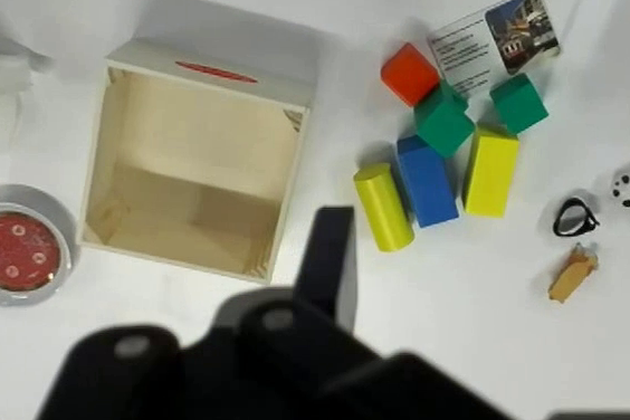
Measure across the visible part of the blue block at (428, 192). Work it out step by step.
Real span ≈ 6.6 cm
Opposite edges: (412, 136), (438, 223)
Apparent span = sqrt((438 - 412)^2 + (223 - 136)^2) = 91 px
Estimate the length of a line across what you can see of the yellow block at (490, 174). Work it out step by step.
Real span ≈ 6.2 cm
Opposite edges: (484, 215), (497, 132)
Apparent span = sqrt((497 - 484)^2 + (215 - 132)^2) = 84 px
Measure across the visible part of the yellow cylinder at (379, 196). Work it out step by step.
Real span ≈ 6.5 cm
Opposite edges: (369, 167), (398, 249)
Apparent span = sqrt((398 - 369)^2 + (249 - 167)^2) = 87 px
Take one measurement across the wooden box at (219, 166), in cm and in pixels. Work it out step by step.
Real span ≈ 14.0 cm
Opposite edges: (94, 138), (291, 183)
Apparent span = sqrt((291 - 94)^2 + (183 - 138)^2) = 202 px
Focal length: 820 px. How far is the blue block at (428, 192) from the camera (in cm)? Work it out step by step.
Depth = focal length * real span / apparent span = 820 * 6.6 / 91 = 59.5 cm
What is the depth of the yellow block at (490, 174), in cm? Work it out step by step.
Depth = focal length * real span / apparent span = 820 * 6.2 / 84 = 60.5 cm
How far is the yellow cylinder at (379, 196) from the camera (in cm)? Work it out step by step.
Depth = focal length * real span / apparent span = 820 * 6.5 / 87 = 61.3 cm
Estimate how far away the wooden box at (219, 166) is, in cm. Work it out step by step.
Depth = focal length * real span / apparent span = 820 * 14.0 / 202 = 56.8 cm
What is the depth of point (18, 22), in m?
0.557
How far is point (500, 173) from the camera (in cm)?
58.1
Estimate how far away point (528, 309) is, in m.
0.653
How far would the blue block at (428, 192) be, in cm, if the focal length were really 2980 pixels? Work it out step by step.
Depth = focal length * real span / apparent span = 2980 * 6.6 / 91 = 216.1 cm
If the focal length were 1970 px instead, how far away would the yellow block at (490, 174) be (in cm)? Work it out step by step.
Depth = focal length * real span / apparent span = 1970 * 6.2 / 84 = 145.4 cm
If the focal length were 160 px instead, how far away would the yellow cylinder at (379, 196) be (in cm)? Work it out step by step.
Depth = focal length * real span / apparent span = 160 * 6.5 / 87 = 12.0 cm
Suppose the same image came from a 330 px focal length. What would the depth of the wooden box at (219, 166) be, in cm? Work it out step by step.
Depth = focal length * real span / apparent span = 330 * 14.0 / 202 = 22.9 cm
